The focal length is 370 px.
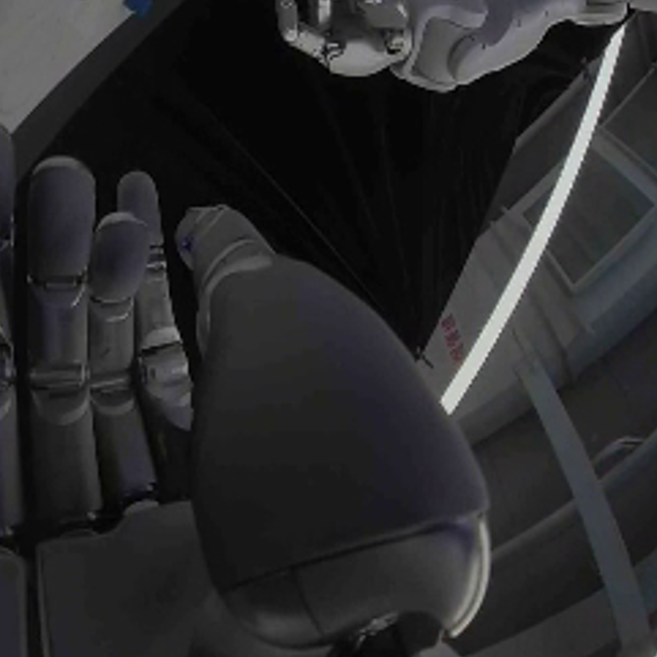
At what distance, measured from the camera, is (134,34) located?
0.342 m

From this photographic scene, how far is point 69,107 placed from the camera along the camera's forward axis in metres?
0.284

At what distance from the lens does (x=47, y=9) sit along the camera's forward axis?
130 millimetres

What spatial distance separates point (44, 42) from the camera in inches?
5.90

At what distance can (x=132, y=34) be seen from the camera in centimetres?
32.9

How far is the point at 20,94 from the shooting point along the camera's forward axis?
157mm

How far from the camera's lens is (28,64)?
146 millimetres

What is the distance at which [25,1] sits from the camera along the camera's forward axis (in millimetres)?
93
